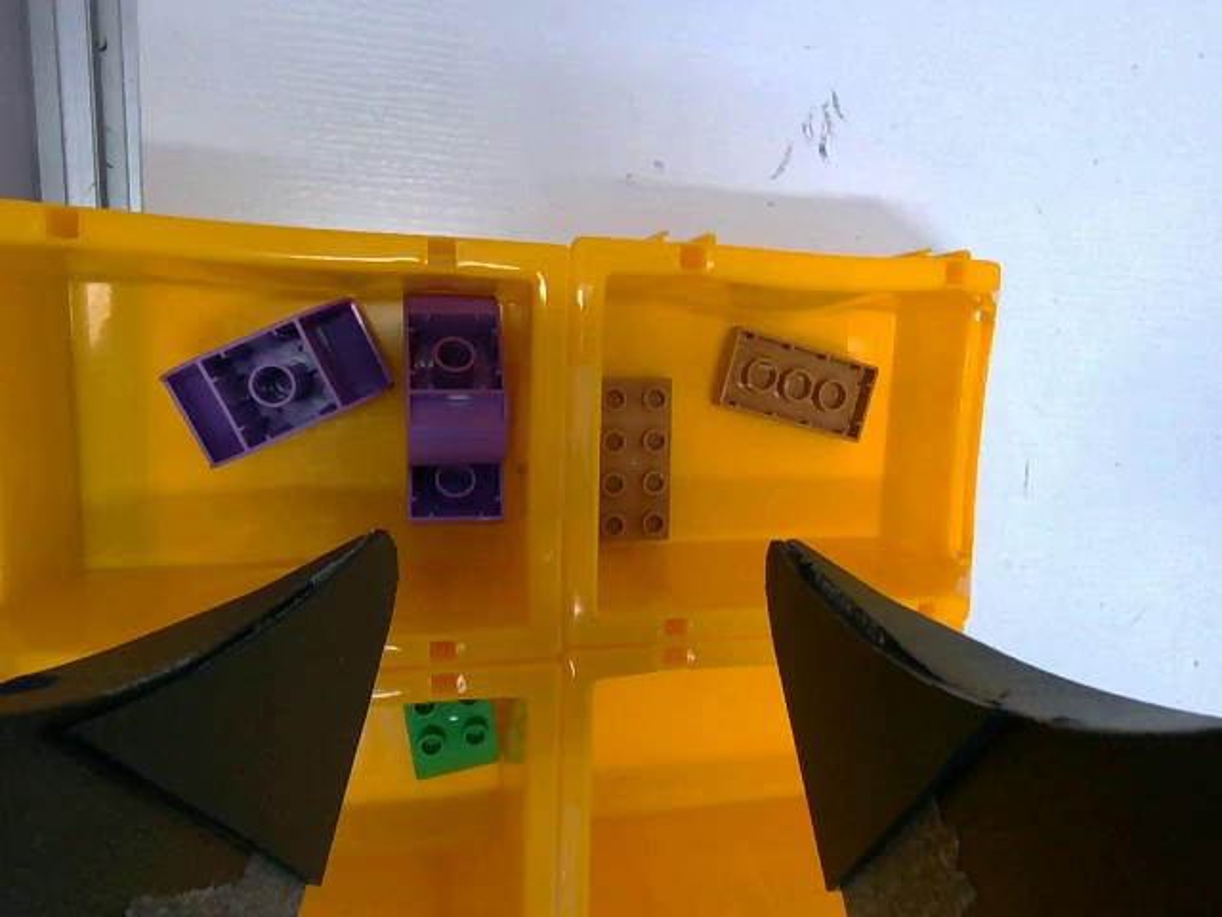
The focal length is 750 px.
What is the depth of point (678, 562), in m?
0.28
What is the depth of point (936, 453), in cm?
29.4
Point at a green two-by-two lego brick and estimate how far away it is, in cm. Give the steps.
Pixel: (451, 734)
Opposite edges: (411, 742), (494, 728)
Span in the image = √((494 − 411)² + (742 − 728)²) = 84 px
Real span ≈ 3.0 cm
Distance = focal length × real span / span in the image = 750 × 3.0 / 84 = 26.8 cm
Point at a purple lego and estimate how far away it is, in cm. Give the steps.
Pixel: (256, 390)
Opposite edges: (187, 421), (370, 339)
Span in the image = √((370 − 187)² + (421 − 339)²) = 201 px
Real span ≈ 6.0 cm
Distance = focal length × real span / span in the image = 750 × 6.0 / 201 = 22.4 cm
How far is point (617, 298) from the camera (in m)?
0.28
